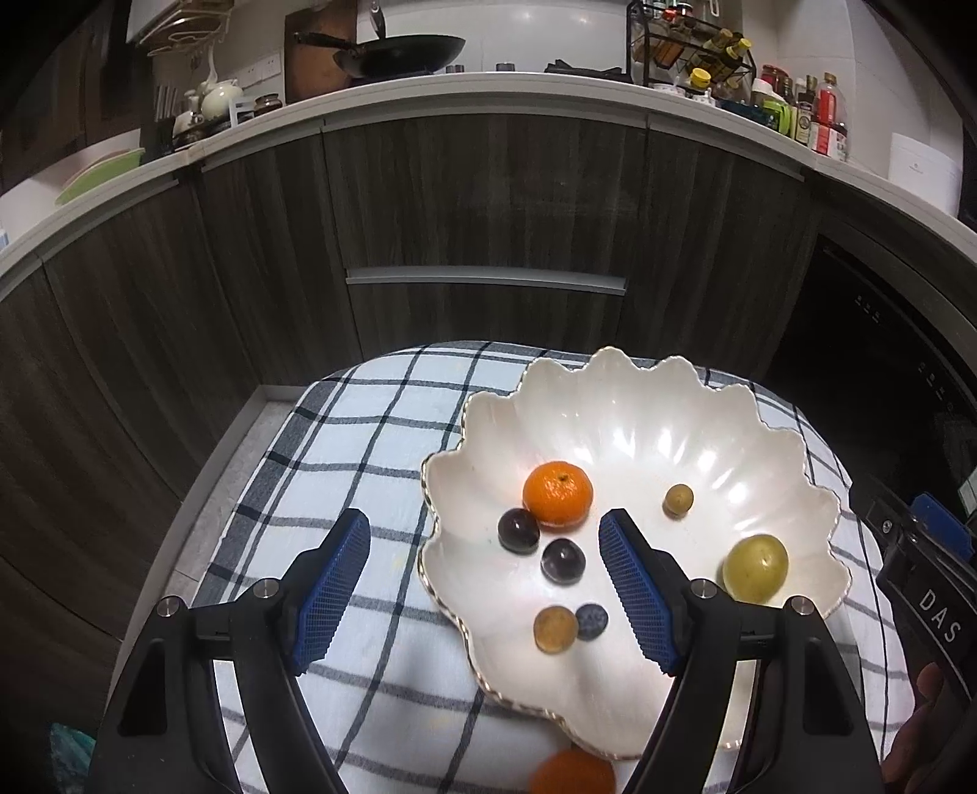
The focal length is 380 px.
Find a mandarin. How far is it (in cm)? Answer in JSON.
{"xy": [557, 493], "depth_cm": 22.8}
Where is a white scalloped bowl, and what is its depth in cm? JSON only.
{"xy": [642, 428], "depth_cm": 28.9}
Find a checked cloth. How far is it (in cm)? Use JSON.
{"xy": [367, 440], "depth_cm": 30.8}
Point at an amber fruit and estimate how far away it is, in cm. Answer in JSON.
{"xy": [556, 628], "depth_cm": 17.5}
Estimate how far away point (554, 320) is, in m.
0.756
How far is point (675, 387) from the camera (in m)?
0.281
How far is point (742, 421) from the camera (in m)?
0.252
